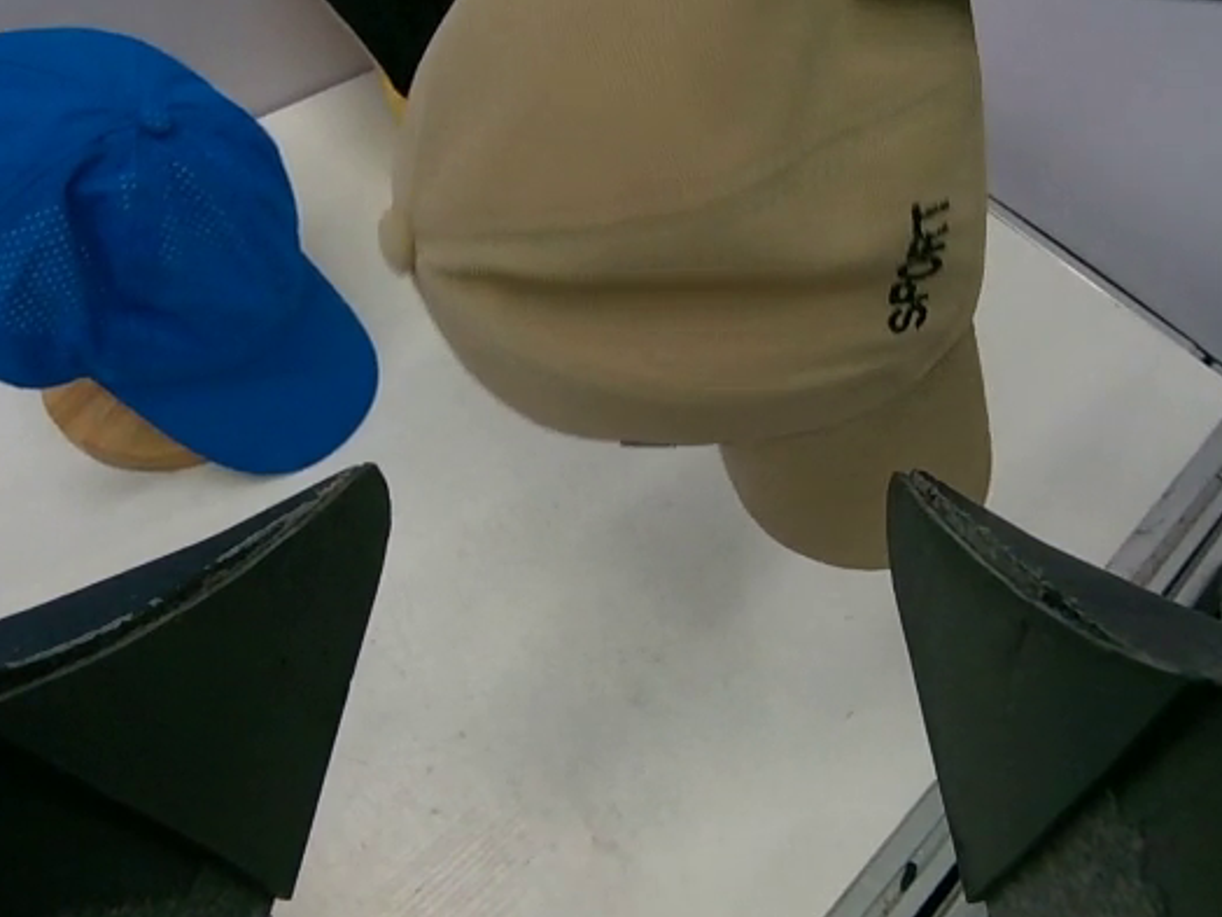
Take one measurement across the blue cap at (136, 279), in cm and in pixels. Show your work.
Actual span: about 24.8 cm
Edge pixels: (18, 33), (227, 468)
Apparent span = sqrt((227 - 18)^2 + (468 - 33)^2) = 483 px
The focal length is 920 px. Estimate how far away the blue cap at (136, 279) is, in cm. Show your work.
Depth = focal length * actual span / apparent span = 920 * 24.8 / 483 = 47.2 cm
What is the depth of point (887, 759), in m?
0.510
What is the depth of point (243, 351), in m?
0.508
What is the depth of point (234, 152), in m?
0.467
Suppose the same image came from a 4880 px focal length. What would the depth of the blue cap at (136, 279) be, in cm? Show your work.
Depth = focal length * actual span / apparent span = 4880 * 24.8 / 483 = 250.6 cm
